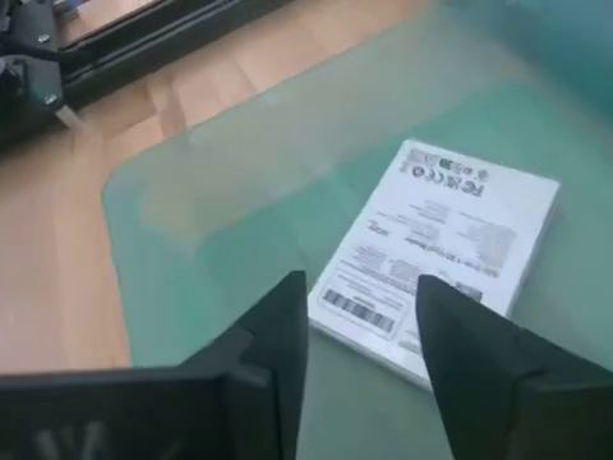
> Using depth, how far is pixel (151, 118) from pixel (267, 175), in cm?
Approximately 13.2 cm.
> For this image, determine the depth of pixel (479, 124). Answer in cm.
Roughly 24.2 cm from the viewpoint.
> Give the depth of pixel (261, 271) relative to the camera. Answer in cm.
Looks like 23.4 cm.
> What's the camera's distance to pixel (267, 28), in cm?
Its depth is about 35.8 cm.
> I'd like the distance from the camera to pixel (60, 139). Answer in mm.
About 357 mm.
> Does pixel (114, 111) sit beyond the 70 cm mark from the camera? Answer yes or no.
No.
